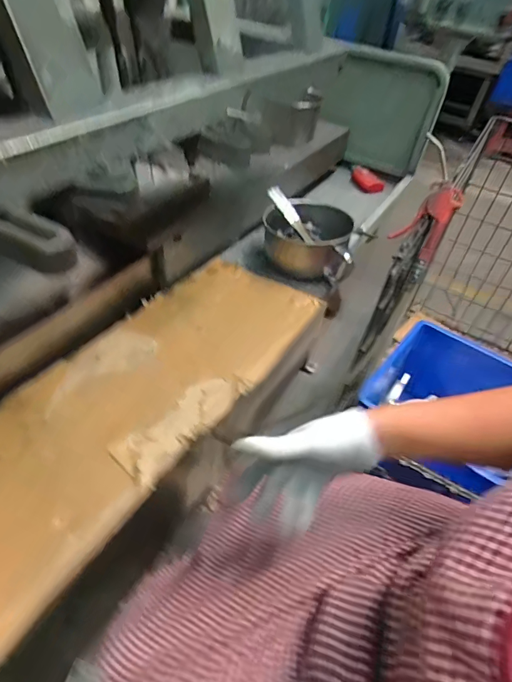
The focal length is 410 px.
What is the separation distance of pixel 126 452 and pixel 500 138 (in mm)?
2404

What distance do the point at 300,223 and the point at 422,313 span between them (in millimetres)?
1223

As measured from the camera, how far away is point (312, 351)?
1622mm

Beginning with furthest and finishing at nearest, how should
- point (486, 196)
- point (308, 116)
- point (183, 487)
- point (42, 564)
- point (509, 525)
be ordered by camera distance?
point (486, 196) → point (183, 487) → point (308, 116) → point (42, 564) → point (509, 525)

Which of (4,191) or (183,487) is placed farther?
(183,487)

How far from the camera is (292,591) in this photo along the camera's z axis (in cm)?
42.6

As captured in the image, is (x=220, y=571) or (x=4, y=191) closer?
(x=4, y=191)

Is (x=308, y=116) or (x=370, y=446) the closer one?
(x=370, y=446)

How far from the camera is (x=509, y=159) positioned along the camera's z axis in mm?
2208

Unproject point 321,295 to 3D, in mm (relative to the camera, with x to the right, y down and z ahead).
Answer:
(109, -77, 689)

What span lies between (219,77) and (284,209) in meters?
0.248

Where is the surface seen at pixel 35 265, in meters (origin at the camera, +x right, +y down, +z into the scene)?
(-0.159, -0.055, 0.298)

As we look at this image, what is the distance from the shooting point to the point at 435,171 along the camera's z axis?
157.3cm

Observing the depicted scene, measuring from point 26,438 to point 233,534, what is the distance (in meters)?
0.260

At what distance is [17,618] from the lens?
1.064ft

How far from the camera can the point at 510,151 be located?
2.179 metres

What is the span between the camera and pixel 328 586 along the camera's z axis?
0.422 metres

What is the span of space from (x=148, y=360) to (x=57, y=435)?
138 millimetres

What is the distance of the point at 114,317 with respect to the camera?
1.893 feet

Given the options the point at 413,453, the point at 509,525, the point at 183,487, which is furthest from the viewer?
the point at 183,487

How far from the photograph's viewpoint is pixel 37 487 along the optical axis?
394 millimetres

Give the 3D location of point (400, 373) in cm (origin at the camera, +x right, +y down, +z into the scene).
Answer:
(44.3, 9.9, 126.5)

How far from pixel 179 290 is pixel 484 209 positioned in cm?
134.1
